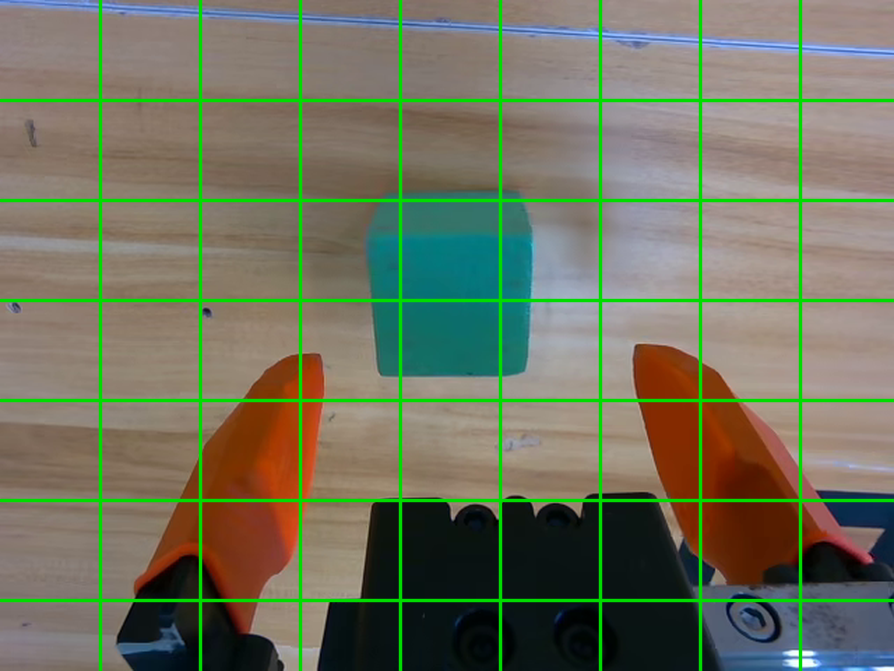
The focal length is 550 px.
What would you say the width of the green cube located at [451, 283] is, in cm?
~4.0 cm
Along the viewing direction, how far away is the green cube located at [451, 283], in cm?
~13.6 cm
